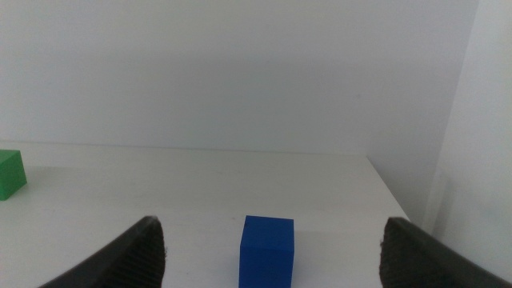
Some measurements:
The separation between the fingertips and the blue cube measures 21.4 cm.
